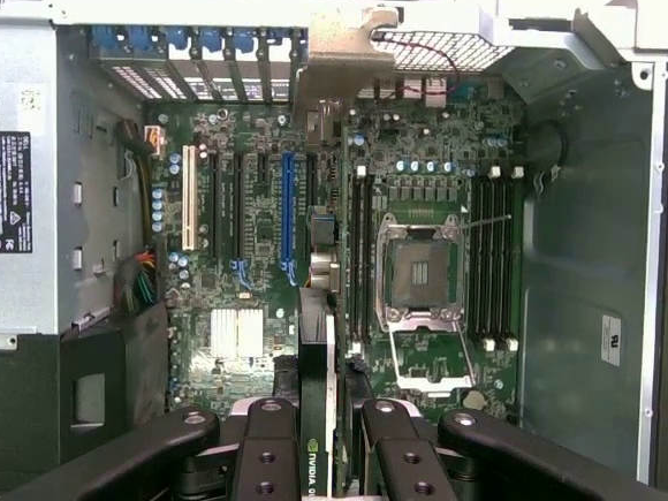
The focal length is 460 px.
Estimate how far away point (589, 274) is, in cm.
30.7
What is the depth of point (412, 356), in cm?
39.5
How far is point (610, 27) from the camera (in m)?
0.245
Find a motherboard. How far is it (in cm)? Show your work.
Pixel: (397, 206)
Endpoints: (158, 260), (519, 248)
Size in the image = √((519 − 158)² + (260 − 248)²) = 361 px
Actual size ≈ 31.0 cm
Distance from the camera = focal length × actual size ÷ size in the image = 460 × 31.0 ÷ 361 = 39.5 cm
